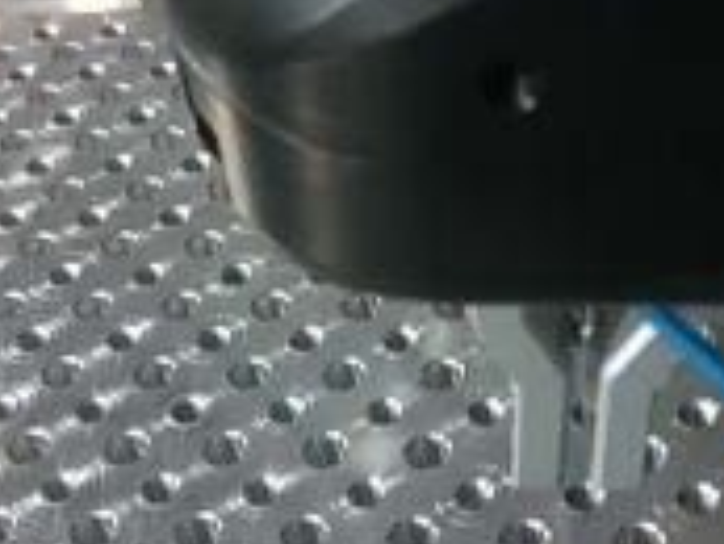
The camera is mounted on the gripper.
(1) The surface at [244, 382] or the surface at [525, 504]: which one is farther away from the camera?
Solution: the surface at [244, 382]
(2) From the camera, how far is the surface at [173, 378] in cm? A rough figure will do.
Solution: 26 cm
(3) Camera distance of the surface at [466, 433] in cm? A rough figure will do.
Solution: 24 cm
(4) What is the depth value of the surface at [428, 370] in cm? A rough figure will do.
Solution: 26 cm
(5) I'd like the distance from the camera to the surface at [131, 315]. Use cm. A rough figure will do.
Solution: 28 cm
